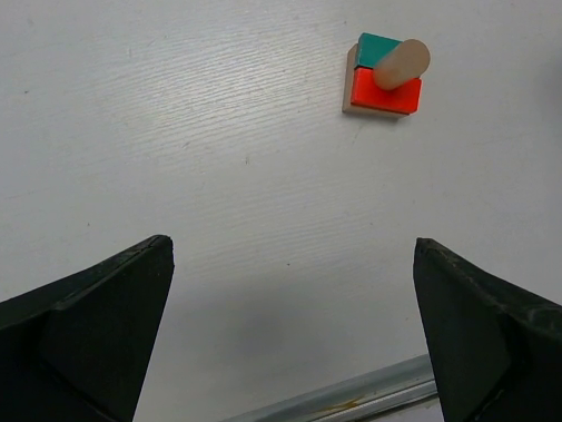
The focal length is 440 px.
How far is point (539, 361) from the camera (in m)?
0.07
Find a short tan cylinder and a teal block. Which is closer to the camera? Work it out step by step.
Short tan cylinder: at (405, 65), depth ~ 28.0 cm
Teal block: at (375, 48), depth ~ 32.4 cm
Comparison: 28.0 < 32.4
Closer: short tan cylinder
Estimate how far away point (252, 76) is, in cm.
35.0
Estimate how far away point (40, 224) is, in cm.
33.3
